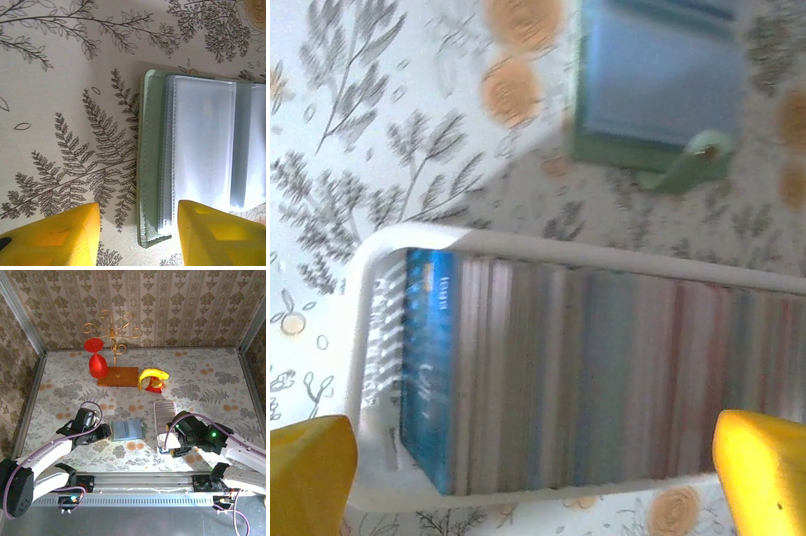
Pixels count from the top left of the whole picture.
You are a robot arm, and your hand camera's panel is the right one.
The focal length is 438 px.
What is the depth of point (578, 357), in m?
0.165
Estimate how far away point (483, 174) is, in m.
0.205
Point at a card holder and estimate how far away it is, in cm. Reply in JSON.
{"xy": [660, 89], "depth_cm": 22.5}
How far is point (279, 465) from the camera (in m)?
0.069
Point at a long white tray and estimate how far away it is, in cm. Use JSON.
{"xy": [617, 272], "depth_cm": 17.2}
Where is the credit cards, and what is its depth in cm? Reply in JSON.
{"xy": [429, 369], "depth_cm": 16.3}
